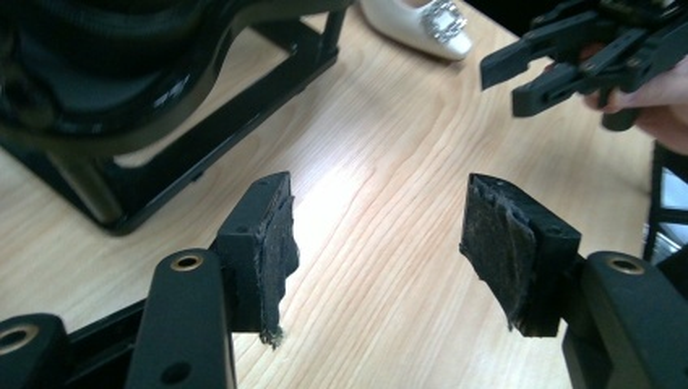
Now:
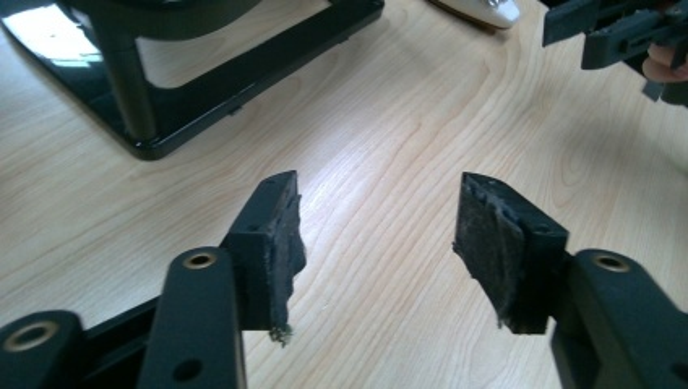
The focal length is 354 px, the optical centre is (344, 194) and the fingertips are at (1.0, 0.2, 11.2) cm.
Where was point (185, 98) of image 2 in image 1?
[149, 174]
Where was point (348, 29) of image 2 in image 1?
[304, 81]
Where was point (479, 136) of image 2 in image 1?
[433, 174]
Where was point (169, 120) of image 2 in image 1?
[135, 199]
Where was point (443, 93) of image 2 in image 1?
[398, 134]
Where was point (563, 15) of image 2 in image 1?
[496, 63]
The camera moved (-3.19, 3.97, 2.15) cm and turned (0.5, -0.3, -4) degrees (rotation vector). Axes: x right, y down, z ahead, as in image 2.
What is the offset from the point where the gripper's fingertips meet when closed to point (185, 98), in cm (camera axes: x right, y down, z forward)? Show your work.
Same point in image 1: (149, 174)
Lens distortion: small
Without the rotation = (149, 174) rotated by (-0.5, 0.3, 4) degrees = (153, 164)
Disparity in y = 164 - 98 = 66 px
Pixels from centre = 164 - 194 = -30 px
Depth = (focal length · move down - pixels from centre · move ahead) / disparity = (354 · 3.97 - (-30) · 2.15) / 66 = (1405.38 - (-64.5)) / 66 = 1469.88 / 66 = 22.3 cm
Right of the camera ≈ -10.1 cm
Down from the camera ≈ -6.2 cm
From the fingertips = (right, down, depth) - fingertips = (-10.1, -6.2, 22.3) - (1.0, 0.2, 11.2) = (-11.1, -6.4, 11.1) cm
Is that point where the fingertips would close? no
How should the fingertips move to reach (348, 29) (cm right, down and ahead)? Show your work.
Same point in image 1: (304, 81)
Lens distortion: small
Without the rotation = (304, 81) rotated by (-0.5, 0.3, 4) degrees = (314, 82)
Disparity in y = 82 - 29 = 53 px
Pixels from centre = 82 - 194 = -112 px
Depth = (focal length · move down - pixels from centre · move ahead) / disparity = (354 · 3.97 - (-112) · 2.15) / 53 = (1405.38 - (-240.8)) / 53 = 1646.18 / 53 = 31.1 cm
Right of the camera = (x - centre x) · depth / focal length = (348 - 344) · 31.1 / 354 = 0.4 cm
Down from the camera = (y - centre y) · depth / focal length = (29 - 194) · 31.1 / 354 = -14.5 cm
From the fingertips = (right, down, depth) - fingertips = (0.4, -14.5, 31.1) - (1.0, 0.2, 11.2) = (-0.6, -14.7, 19.9) cm
Is that point where the fingertips would close? no
